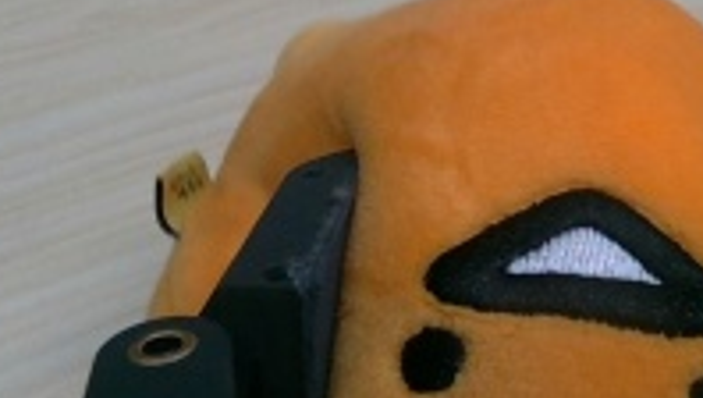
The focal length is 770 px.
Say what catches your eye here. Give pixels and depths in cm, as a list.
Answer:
- orange plush toy [555,136]: 8.1 cm

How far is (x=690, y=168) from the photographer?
0.079m

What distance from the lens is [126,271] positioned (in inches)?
8.08

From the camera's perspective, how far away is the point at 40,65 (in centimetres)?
25.9

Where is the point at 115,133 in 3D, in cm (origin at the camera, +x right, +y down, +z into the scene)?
(-6.8, -2.0, 23.9)

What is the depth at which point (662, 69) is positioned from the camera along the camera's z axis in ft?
0.285

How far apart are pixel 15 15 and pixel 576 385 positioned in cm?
25.8

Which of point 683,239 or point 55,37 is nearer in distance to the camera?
point 683,239

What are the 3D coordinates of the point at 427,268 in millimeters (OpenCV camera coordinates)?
(8, 7, 78)

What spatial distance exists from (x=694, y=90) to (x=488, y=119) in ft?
0.087

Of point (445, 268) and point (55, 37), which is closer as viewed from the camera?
point (445, 268)

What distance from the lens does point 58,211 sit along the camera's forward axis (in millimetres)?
219

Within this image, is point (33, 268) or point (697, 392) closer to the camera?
point (697, 392)

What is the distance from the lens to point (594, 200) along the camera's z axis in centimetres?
7.7

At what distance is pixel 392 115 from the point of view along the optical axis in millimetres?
89

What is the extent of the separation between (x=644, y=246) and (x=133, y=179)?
0.176 m

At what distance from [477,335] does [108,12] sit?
239 millimetres

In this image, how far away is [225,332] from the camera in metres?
0.071
